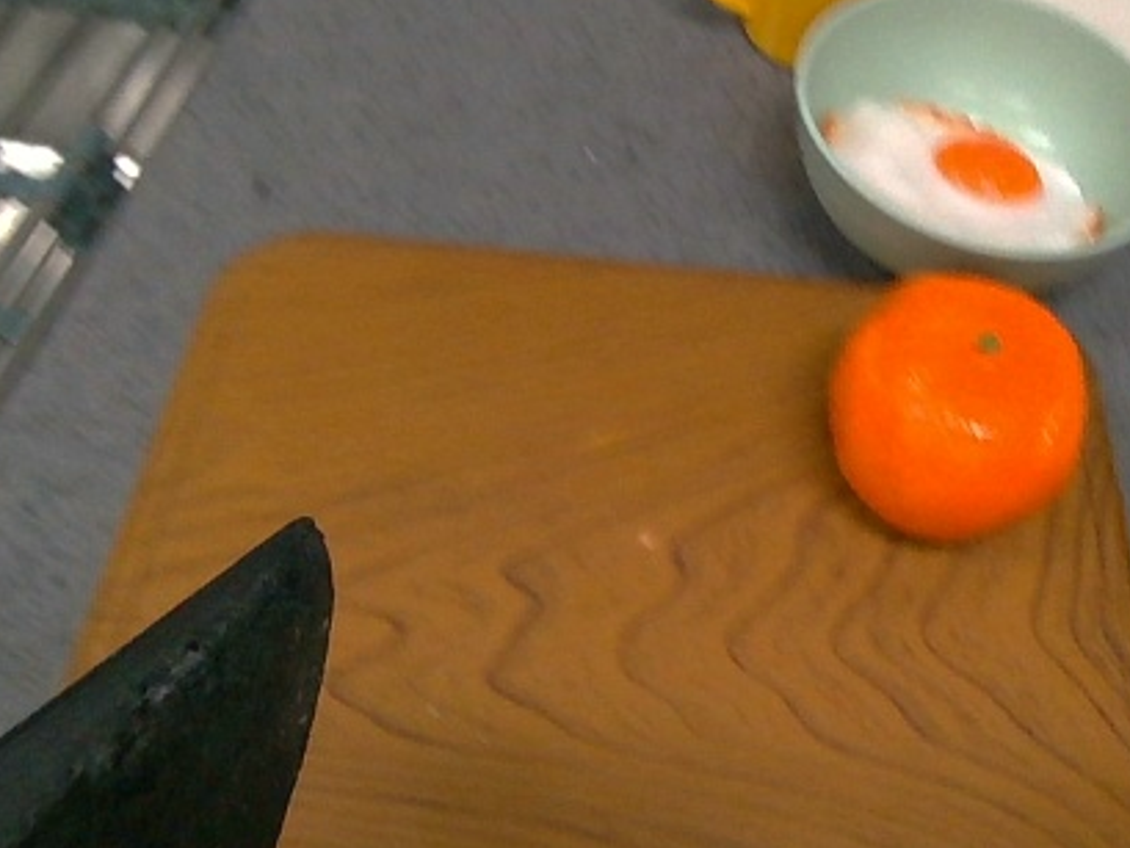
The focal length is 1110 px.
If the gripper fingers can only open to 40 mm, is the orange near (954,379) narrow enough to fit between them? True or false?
false
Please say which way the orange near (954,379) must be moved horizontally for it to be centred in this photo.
left
